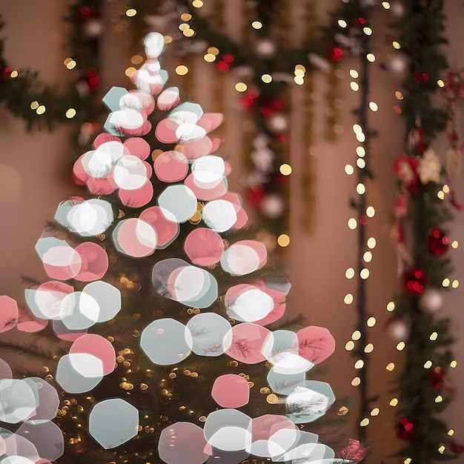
Along the viewing direction, how far away is the red ornament ball @ column 437, row 242? approx. 192 cm
How much jaw opening does the red ornament ball @ column 437, row 242 require? approx. 7 cm
